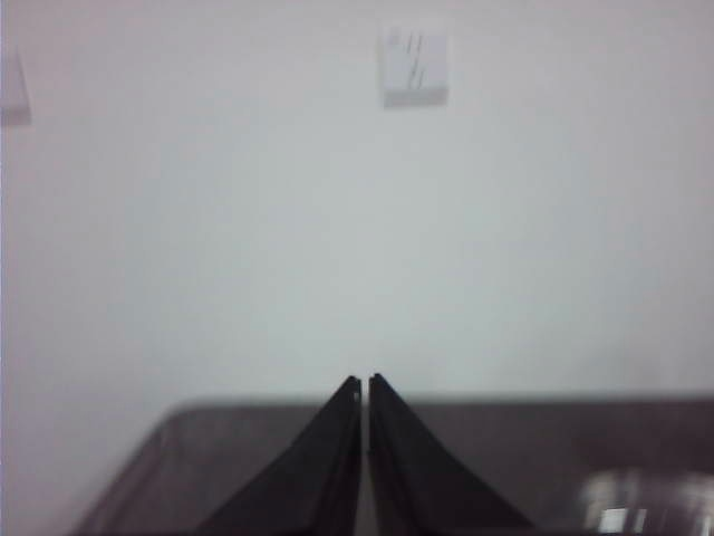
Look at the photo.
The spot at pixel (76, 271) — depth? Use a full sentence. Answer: From the look of it, the spot at pixel (76, 271) is 76.6 cm from the camera.
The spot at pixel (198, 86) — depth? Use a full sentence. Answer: From the look of it, the spot at pixel (198, 86) is 71.5 cm from the camera.
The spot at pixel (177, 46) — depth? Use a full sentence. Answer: From the look of it, the spot at pixel (177, 46) is 70.6 cm from the camera.
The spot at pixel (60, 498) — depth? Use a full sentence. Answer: From the look of it, the spot at pixel (60, 498) is 84.2 cm from the camera.
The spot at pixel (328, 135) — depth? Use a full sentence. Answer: From the look of it, the spot at pixel (328, 135) is 73.2 cm from the camera.
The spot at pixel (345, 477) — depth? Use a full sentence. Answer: From the look of it, the spot at pixel (345, 477) is 8.7 cm from the camera.
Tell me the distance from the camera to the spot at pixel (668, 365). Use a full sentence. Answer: The depth of the spot at pixel (668, 365) is 79.5 cm.
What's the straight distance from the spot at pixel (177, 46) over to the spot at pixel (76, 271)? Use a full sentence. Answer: Between the spot at pixel (177, 46) and the spot at pixel (76, 271), the distance is 36.4 cm.
